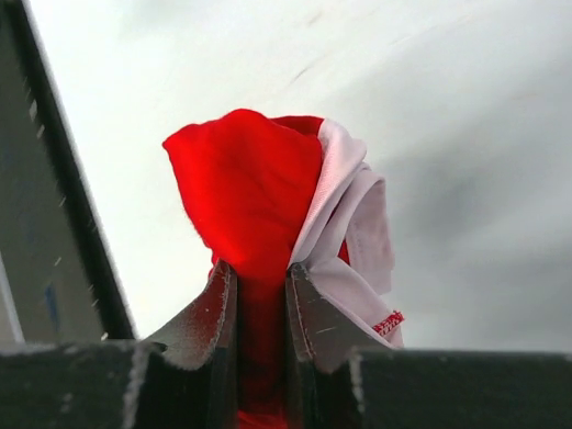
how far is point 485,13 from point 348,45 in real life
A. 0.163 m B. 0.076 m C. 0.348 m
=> B. 0.076 m
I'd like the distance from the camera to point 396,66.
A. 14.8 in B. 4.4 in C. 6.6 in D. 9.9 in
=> D. 9.9 in
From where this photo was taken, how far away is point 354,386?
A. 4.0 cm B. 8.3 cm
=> A. 4.0 cm
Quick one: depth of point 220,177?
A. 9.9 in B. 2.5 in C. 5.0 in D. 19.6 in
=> C. 5.0 in
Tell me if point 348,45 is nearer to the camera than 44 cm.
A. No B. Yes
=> B. Yes
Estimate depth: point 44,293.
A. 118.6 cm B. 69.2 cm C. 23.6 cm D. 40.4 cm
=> D. 40.4 cm
